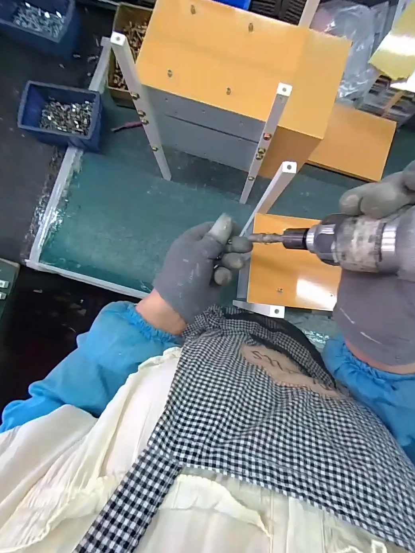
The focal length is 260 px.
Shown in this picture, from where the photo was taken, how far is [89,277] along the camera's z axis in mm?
521

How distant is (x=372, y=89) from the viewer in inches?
19.14

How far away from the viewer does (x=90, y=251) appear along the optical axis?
0.515 m

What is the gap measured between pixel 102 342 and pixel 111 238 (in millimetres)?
307

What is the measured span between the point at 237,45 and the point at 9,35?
1.932 ft

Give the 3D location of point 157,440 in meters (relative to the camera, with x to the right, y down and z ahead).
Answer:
(-0.030, 0.101, 0.157)

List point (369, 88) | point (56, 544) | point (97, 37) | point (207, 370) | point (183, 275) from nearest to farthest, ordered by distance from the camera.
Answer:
point (56, 544) < point (207, 370) < point (183, 275) < point (369, 88) < point (97, 37)

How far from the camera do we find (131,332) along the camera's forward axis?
260mm

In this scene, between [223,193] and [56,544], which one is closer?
[56,544]

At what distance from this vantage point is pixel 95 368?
27.5cm

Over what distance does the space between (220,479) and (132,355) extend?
0.134 m

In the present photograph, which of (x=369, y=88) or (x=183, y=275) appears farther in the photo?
(x=369, y=88)

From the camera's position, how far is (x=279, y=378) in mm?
242

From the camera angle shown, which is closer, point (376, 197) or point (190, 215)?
point (376, 197)

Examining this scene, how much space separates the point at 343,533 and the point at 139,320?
22.0 cm

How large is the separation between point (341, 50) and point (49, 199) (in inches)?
21.42

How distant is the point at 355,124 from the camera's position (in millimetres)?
539

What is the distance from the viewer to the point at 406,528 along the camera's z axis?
0.478 feet

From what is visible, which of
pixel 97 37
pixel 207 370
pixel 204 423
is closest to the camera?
pixel 204 423

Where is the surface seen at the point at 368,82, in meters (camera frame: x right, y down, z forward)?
(0.297, -0.358, 0.474)

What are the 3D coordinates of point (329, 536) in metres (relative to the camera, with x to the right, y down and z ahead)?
(0.067, 0.143, 0.141)

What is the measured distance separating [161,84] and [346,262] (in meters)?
0.279

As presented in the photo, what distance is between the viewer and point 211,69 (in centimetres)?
29.1
